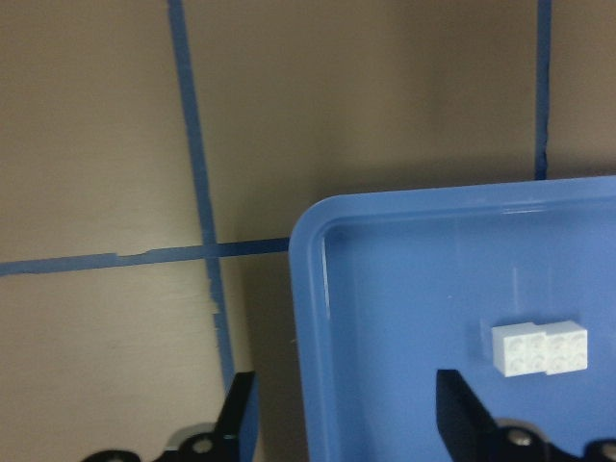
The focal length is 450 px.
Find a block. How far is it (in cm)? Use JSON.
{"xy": [518, 344], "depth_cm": 32.4}
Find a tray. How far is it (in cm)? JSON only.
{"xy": [407, 276], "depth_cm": 32.9}
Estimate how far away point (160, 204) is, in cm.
31.0
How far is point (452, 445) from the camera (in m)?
0.134
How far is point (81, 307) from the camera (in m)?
0.319
